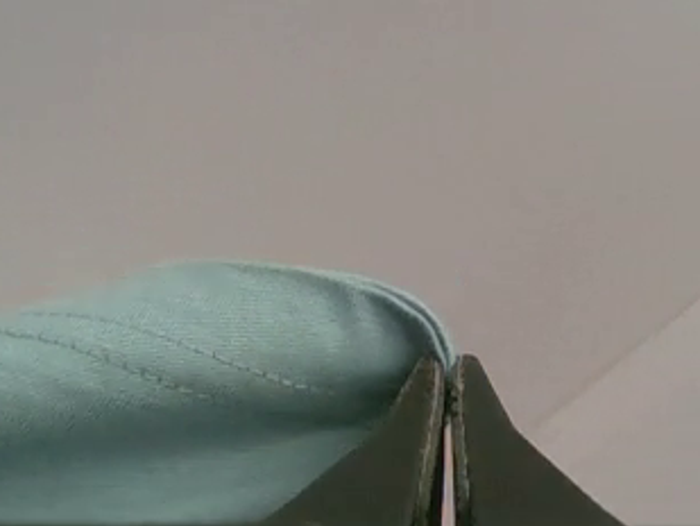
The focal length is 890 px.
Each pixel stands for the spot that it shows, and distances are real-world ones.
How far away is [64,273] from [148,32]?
225 mm

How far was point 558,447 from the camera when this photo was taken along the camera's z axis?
71.8cm

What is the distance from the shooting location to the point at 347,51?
22.02 inches

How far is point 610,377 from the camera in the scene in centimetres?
70.2

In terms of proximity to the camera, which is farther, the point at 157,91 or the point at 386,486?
the point at 157,91

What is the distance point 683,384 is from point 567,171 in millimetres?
180

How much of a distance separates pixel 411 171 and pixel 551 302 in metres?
0.159

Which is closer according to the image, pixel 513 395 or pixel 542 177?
pixel 542 177

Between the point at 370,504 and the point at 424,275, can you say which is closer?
the point at 370,504

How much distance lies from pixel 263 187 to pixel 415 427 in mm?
535

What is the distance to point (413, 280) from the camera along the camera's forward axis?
0.674 m

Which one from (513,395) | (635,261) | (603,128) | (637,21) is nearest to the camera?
(637,21)

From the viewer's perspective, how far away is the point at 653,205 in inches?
23.88

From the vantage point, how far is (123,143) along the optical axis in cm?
62.3

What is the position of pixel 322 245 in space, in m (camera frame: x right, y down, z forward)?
(-0.019, -0.012, 0.662)

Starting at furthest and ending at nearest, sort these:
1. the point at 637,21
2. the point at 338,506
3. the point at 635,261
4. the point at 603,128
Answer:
1. the point at 635,261
2. the point at 603,128
3. the point at 637,21
4. the point at 338,506

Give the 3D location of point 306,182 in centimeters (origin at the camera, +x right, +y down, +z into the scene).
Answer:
(-2.9, -5.6, 62.7)

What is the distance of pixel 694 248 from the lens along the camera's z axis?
625 mm

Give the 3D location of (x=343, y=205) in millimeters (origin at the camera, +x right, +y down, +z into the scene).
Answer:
(-4, -41, 636)

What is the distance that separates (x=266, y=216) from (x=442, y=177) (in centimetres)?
13.2

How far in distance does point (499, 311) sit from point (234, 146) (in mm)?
237

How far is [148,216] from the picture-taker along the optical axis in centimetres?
66.3

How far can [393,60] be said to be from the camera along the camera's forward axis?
55.9cm
